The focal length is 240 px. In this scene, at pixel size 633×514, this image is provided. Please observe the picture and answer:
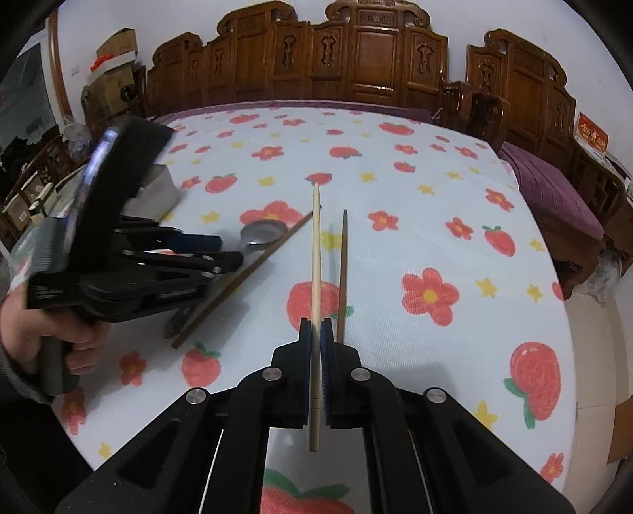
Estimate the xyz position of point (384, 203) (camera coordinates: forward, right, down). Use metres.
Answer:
(0.275, 0.083, -0.076)

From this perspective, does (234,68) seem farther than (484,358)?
Yes

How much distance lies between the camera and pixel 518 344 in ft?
0.51

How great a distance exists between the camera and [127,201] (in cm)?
9.1

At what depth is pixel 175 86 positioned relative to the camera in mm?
1183

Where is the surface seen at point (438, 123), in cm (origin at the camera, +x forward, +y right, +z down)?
(75.6, 49.2, -57.0)

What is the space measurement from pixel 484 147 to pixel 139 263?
26.28 inches

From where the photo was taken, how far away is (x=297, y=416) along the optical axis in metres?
0.07

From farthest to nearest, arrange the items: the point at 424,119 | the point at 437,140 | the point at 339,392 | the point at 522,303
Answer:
the point at 424,119 > the point at 437,140 > the point at 522,303 > the point at 339,392

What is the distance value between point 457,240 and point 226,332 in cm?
24.6

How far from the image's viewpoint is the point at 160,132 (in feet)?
0.29

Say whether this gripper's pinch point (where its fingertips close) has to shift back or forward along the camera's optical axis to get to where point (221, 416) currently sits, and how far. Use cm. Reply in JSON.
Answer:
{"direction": "back", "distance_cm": 6.4}

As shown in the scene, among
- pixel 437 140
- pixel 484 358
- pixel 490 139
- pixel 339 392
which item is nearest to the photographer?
pixel 339 392

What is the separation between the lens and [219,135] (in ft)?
1.53

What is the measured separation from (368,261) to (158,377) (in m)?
0.21

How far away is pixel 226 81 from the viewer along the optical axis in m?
1.10

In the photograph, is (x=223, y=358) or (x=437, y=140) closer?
(x=223, y=358)

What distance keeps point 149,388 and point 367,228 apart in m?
0.26

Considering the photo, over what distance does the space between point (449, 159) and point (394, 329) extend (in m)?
0.36

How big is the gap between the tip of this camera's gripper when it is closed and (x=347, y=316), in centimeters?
6.2

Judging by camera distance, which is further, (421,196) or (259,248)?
(421,196)

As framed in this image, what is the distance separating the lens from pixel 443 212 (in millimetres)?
265

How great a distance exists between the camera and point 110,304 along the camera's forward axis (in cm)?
8.8

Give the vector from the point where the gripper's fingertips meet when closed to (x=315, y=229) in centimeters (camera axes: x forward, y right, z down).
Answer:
(4.4, -0.1, -6.3)

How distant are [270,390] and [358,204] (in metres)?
0.24

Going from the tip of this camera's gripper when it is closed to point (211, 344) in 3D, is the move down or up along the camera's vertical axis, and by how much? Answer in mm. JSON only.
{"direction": "down", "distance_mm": 25}

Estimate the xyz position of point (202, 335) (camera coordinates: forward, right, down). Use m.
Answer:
(0.178, -0.091, 0.056)
